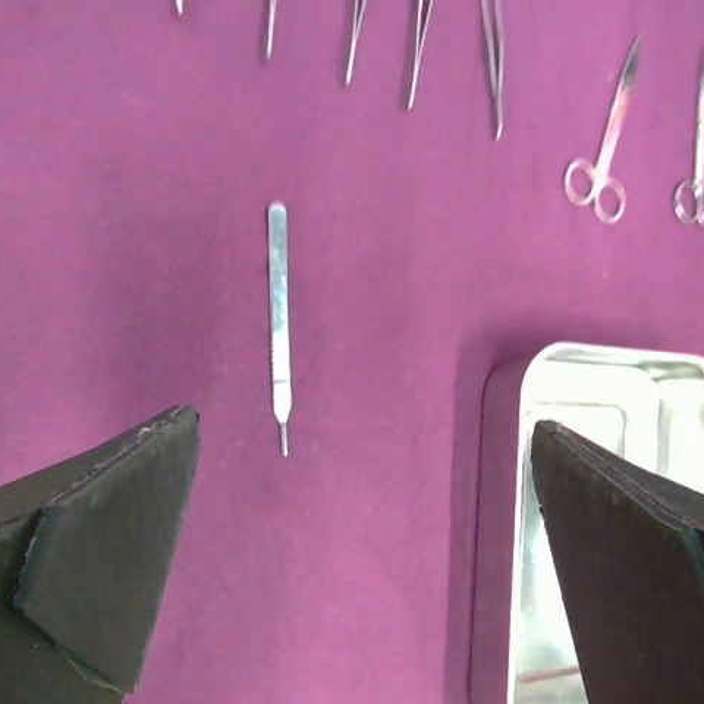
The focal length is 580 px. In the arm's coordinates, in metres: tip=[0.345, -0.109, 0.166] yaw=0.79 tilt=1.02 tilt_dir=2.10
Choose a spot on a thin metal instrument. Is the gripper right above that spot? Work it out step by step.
Thin metal instrument: pixel (276, 211)
Spot straight below the gripper: (249, 417)
Offset right in the image: about 0.008 m
Offset up in the image: about 0.105 m
Image right, in the arm's axes = (cos(yaw), sin(yaw)) = (cos(0.79), sin(0.79)) = (0.704, 0.710)
Image up, in the arm's axes = (-sin(yaw), cos(yaw)) = (-0.710, 0.704)
Move = offset right * image right + offset up * image up = 0.008 * (0.704, 0.710) + 0.105 * (-0.710, 0.704) = (-0.069, 0.080) m
Target = tip + move = (0.345, -0.109) + (-0.069, 0.080) = (0.276, -0.029) m
Distance to move = sqrt((-0.069)^2 + 0.080^2) = 0.106 m
Lined up (within 0.02 m)? 0.106 >= 0.02, so no
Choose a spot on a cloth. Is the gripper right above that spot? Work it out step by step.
Cloth: pixel (90, 154)
Spot straight below the gripper: (249, 417)
Offset right in the image: about -0.081 m
Offset up in the image: about 0.118 m
Image right, in the arm's axes = (cos(yaw), sin(yaw)) = (cos(0.79), sin(0.79)) = (0.704, 0.710)
Image up, in the arm's axes = (-sin(yaw), cos(yaw)) = (-0.710, 0.704)
Move = offset right * image right + offset up * image up = -0.081 * (0.704, 0.710) + 0.118 * (-0.710, 0.704) = (-0.141, 0.026) m
Target = tip + move = (0.345, -0.109) + (-0.141, 0.026) = (0.204, -0.083) m
Distance to move = sqrt((-0.141)^2 + 0.026^2) = 0.143 m
Lined up (within 0.02 m)? 0.143 >= 0.02, so no
